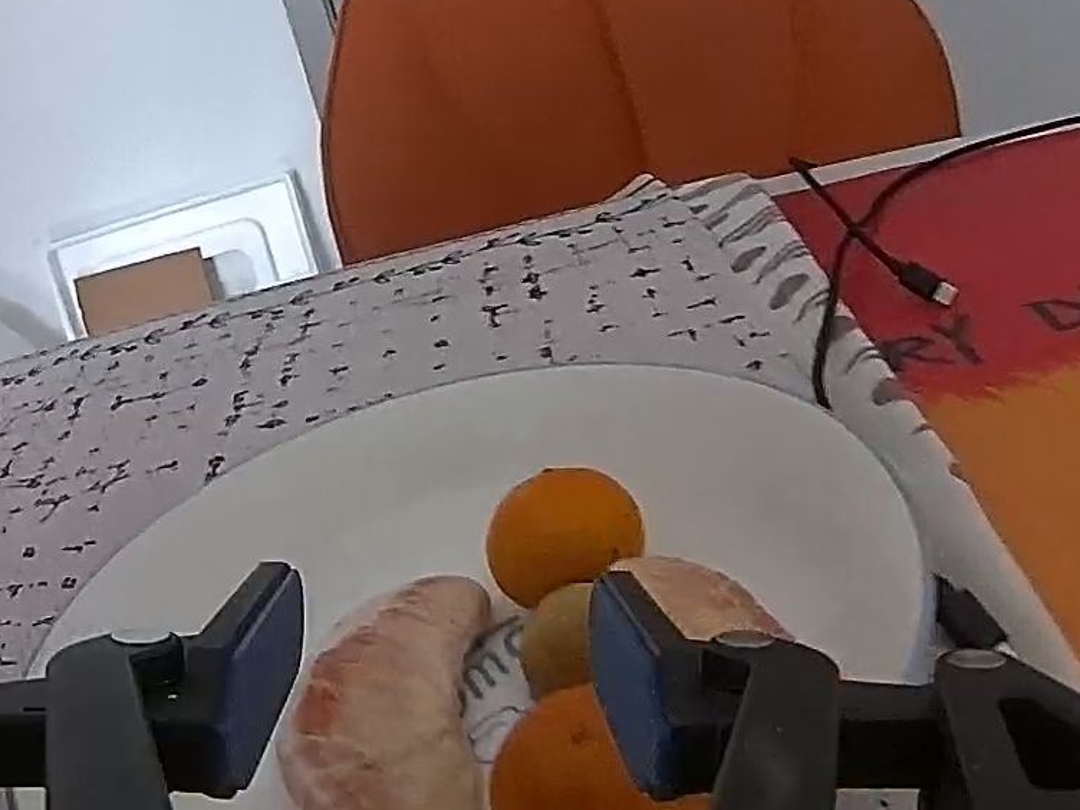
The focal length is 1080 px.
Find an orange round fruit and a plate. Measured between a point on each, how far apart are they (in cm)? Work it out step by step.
Orange round fruit: pixel (565, 523), depth: about 24.6 cm
Plate: pixel (740, 477), depth: about 25.6 cm
Difference in the image plane: about 4.6 cm
Depth difference = 25.6 - 24.6 = 1.0 cm
Total distance = sqrt(difference in the image plane^2 + depth difference^2) = sqrt(4.6^2 + 1.0^2) = 4.7 cm
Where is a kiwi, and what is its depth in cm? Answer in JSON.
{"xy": [556, 652], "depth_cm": 22.3}
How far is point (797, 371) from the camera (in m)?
0.34
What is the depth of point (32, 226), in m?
1.81
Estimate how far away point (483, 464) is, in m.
0.30
